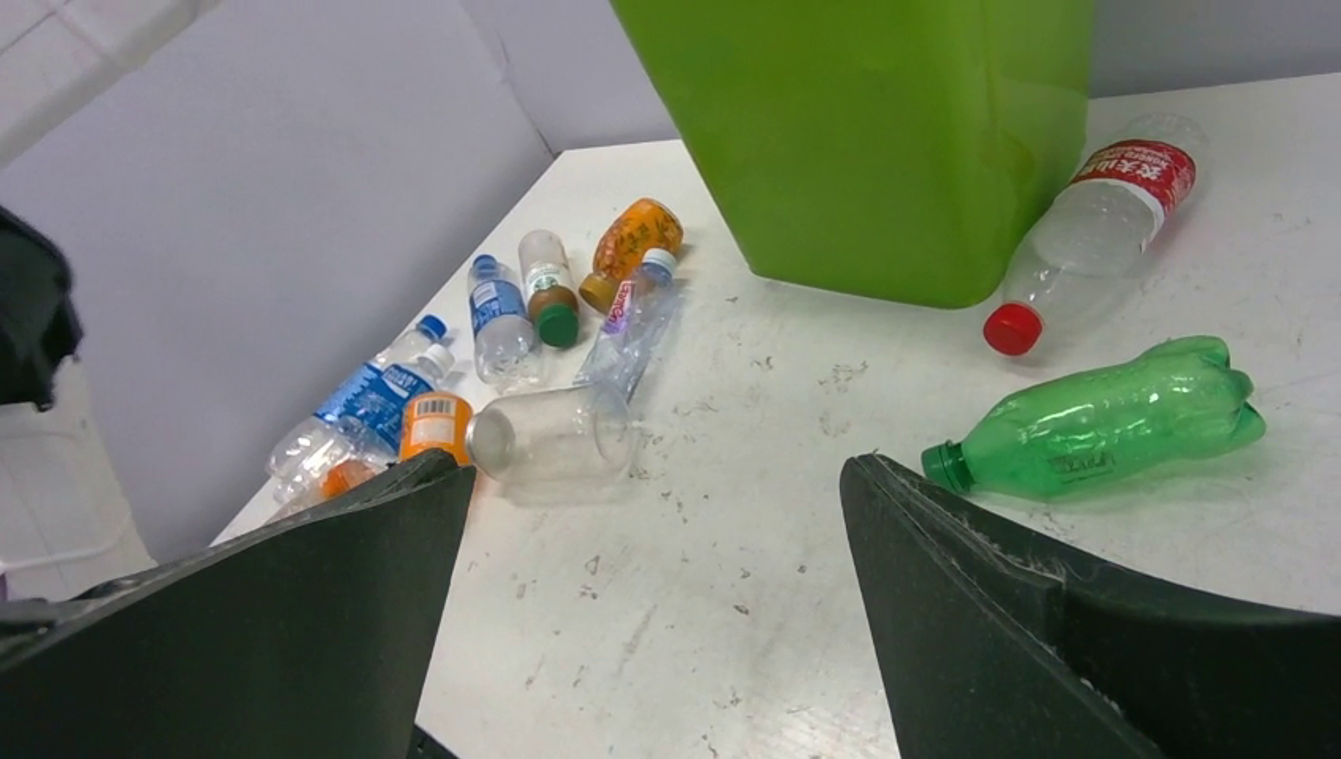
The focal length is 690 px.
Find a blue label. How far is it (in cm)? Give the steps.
Location: (495, 299)
Edge pixels: (471, 311), (519, 294)
Size in the image = √((519 - 471)² + (311 - 294)²) = 51 px
Physical size ≈ 5.1 cm
Distance = focal length · physical size / size in the image = 690 · 5.1 / 51 = 69.0 cm
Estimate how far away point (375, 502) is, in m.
0.11
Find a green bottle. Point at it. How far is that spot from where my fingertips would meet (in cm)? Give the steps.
Where the fingertips would meet: pixel (651, 462), depth ≈ 14.9 cm
Green bottle: pixel (1082, 430), depth ≈ 35.2 cm
Ahead = object depth - fingertip depth = 35.2 - 14.9 = 20.3 cm
Right of the fingertips ≈ 21.8 cm
Down from the fingertips ≈ 0.9 cm
Straight-line distance = √(ahead² + right² + down²) = √(20.3² + 21.8² + 0.9²) = 29.8 cm
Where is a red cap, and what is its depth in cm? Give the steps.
Location: (1012, 328)
Edge pixels: (993, 348), (1031, 310)
Size in the image = √((1031 - 993)² + (348 - 310)²) = 54 px
Physical size ≈ 3.2 cm
Distance = focal length · physical size / size in the image = 690 · 3.2 / 54 = 40.9 cm
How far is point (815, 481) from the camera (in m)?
0.46
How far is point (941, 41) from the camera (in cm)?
36.4
